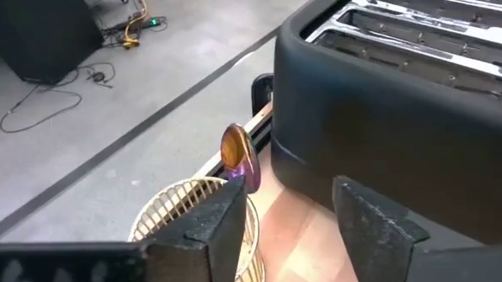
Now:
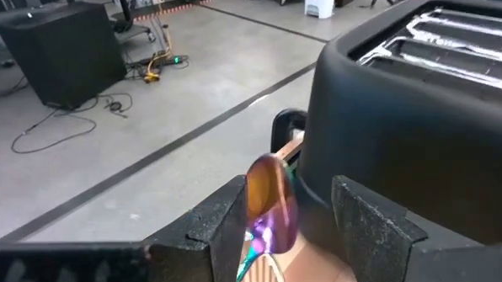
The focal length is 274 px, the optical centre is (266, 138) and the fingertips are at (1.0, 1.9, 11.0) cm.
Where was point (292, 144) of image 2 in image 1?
[267, 108]
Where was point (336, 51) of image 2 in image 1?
[290, 30]
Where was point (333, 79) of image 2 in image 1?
[289, 57]
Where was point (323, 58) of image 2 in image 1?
[280, 36]
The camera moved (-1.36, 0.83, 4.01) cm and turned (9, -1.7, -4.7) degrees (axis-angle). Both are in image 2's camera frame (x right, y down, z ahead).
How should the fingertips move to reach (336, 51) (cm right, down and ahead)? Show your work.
Same point in image 1: (290, 30)
Lens distortion: small
With the camera's turn undone = (290, 30) rotated by (-9, 1.7, 4.7) degrees = (304, 79)
Parallax in x = 304 − 336 = -32 px
Pixels from centre = 304 − 266 = 38 px
Depth = (focal length × move right − pixels from centre × move ahead) / parallax = (274 × (-1.36) − 38 × 4.01) / (-32) = (-372.64 − 152.38) / (-32) = -525.02 / (-32) = 16.4 cm
Right of the camera = (x − centre x) × depth / focal length = (336 − 266) × 16.4 / 274 = 4.2 cm
Down from the camera = (y − centre y) × depth / focal length = (51 − 138) × 16.4 / 274 = -5.2 cm
From the fingertips = (right, down, depth) − fingertips = (4.2, -5.2, 16.4) − (1.0, 1.9, 11.0) = (3.2, -7.1, 5.4) cm
Between the fingers? no
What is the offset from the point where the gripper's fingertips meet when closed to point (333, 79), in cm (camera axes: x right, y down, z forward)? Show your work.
Same point in image 1: (289, 57)
Lens distortion: small
With the camera's turn undone = (289, 57) rotated by (-9, 1.7, 4.7) degrees = (301, 104)
Parallax in x = 301 − 333 = -32 px
Pixels from centre = 301 − 266 = 35 px
Depth = (focal length × move right − pixels from centre × move ahead) / parallax = (274 × (-1.36) − 35 × 4.01) / (-32) = (-372.64 − 140.35) / (-32) = -512.99 / (-32) = 16.0 cm
Right of the camera = (x − centre x) × depth / focal length = (333 − 266) × 16.0 / 274 = 3.9 cm
Down from the camera = (y − centre y) × depth / focal length = (79 − 138) × 16.0 / 274 = -3.4 cm
From the fingertips = (right, down, depth) − fingertips = (3.9, -3.4, 16.0) − (1.0, 1.9, 11.0) = (2.9, -5.3, 5.0) cm
Between the fingers? no
